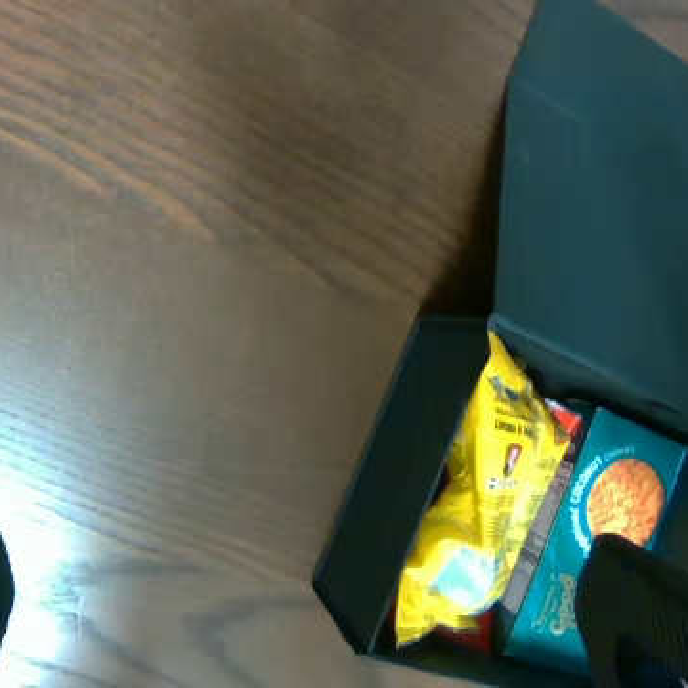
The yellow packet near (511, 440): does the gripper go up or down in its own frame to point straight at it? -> Down
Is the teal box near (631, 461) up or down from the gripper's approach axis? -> Down
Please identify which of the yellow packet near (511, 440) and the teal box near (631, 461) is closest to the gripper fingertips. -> The yellow packet
